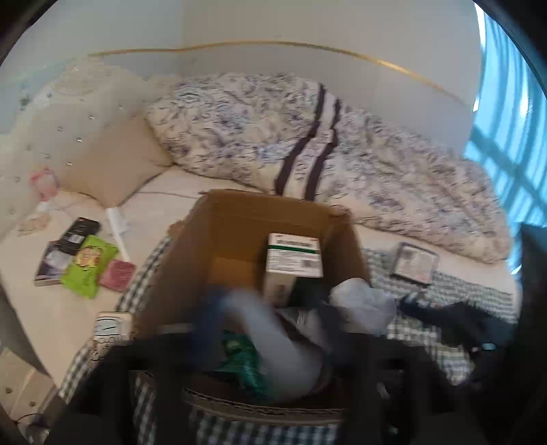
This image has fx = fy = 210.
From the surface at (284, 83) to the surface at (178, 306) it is 86.7 cm.
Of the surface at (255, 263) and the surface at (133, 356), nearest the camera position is the surface at (133, 356).
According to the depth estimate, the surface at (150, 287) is 17.0 cm from the camera.
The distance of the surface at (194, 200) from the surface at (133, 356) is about 52.8 cm.
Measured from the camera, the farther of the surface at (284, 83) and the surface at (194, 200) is the surface at (284, 83).
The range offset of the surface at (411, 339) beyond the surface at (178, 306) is 5.4 cm.
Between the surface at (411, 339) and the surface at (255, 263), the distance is 33.7 cm.
